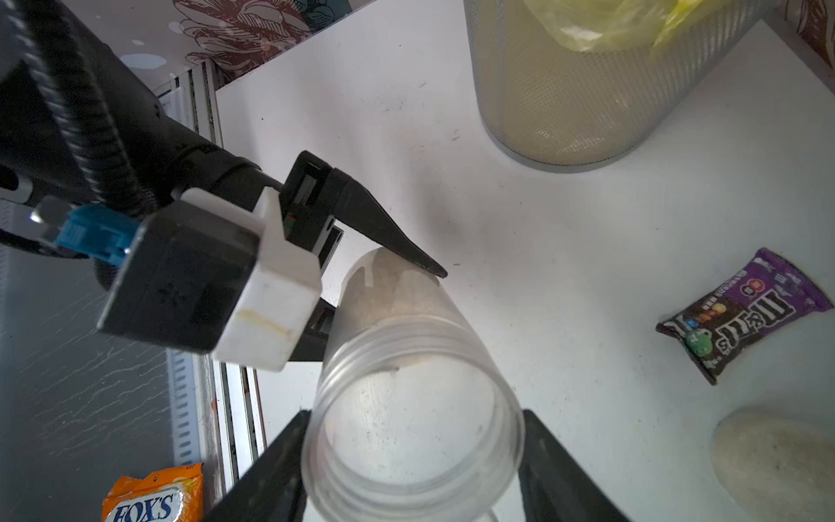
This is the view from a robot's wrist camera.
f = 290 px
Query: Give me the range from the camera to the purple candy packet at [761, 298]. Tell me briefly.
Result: From the viewpoint of this photo, the purple candy packet at [761, 298] is 260 mm away.
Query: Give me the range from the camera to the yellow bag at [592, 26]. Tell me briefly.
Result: From the viewpoint of this photo, the yellow bag at [592, 26] is 159 mm away.
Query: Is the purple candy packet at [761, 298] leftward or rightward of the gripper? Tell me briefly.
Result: Horizontally, the purple candy packet at [761, 298] is offset from the gripper to the right.
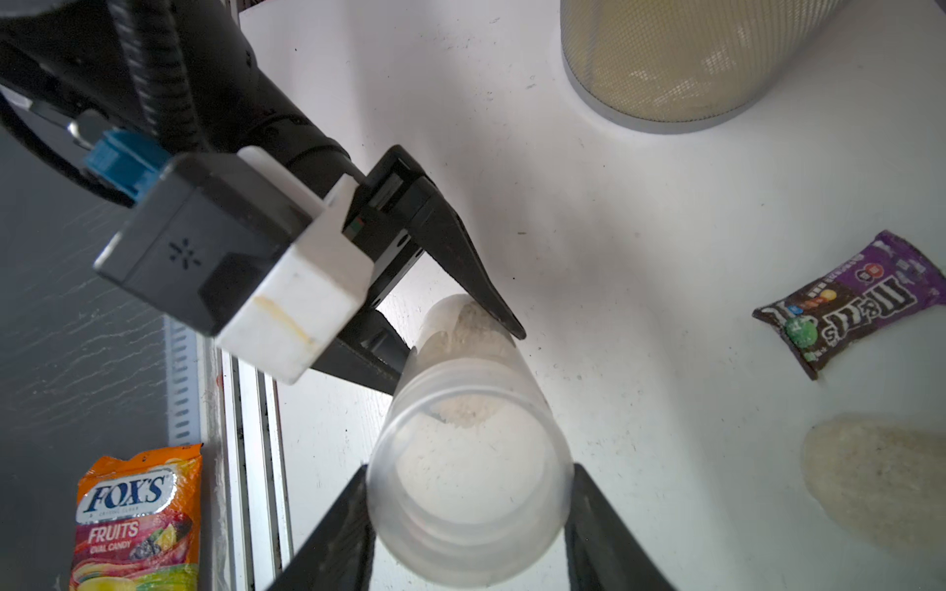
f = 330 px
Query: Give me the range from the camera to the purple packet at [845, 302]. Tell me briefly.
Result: From the viewpoint of this photo, the purple packet at [845, 302] is 248 mm away.
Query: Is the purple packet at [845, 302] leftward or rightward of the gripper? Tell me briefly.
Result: Horizontally, the purple packet at [845, 302] is offset from the gripper to the right.
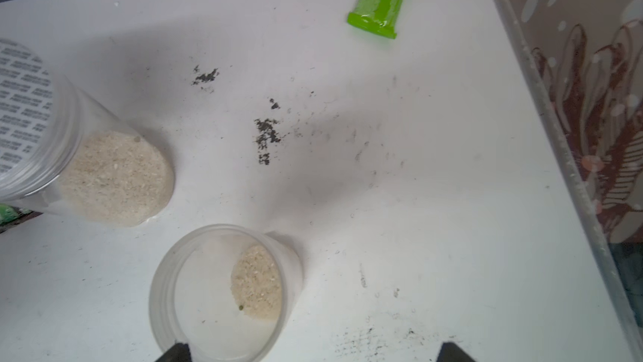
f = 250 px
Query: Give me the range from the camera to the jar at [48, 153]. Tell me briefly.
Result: From the viewpoint of this photo, the jar at [48, 153] is 132 mm away.
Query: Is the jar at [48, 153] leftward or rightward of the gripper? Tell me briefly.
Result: Horizontally, the jar at [48, 153] is offset from the gripper to the left.
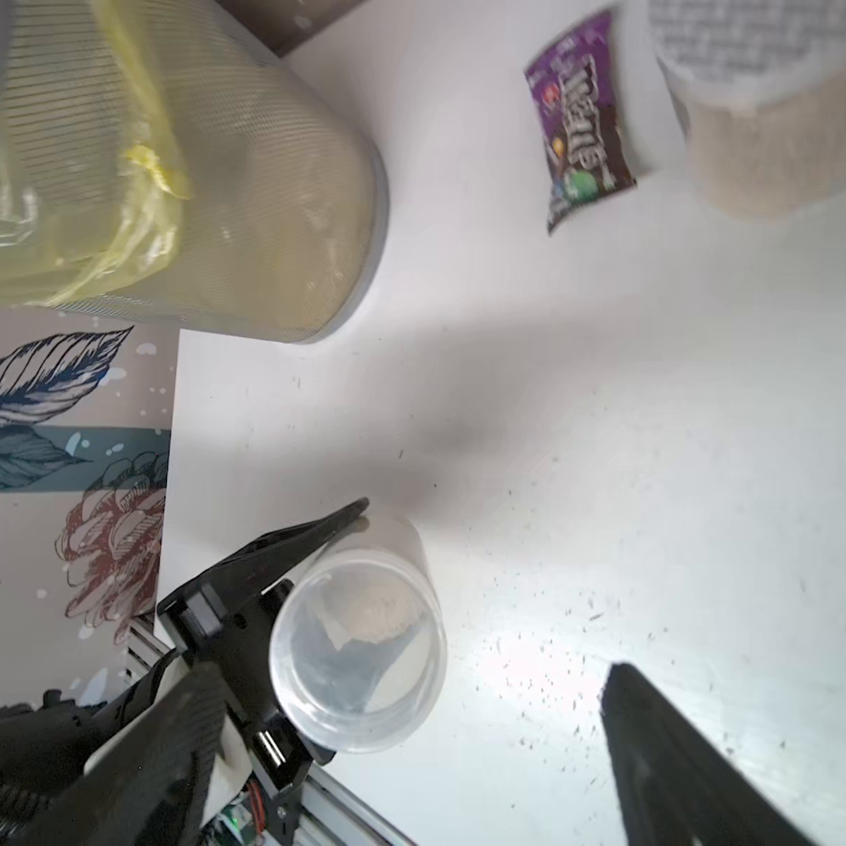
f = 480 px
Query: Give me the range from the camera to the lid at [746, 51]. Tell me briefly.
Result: From the viewpoint of this photo, the lid at [746, 51] is 166 mm away.
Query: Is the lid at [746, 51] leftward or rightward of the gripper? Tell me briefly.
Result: Horizontally, the lid at [746, 51] is offset from the gripper to the right.
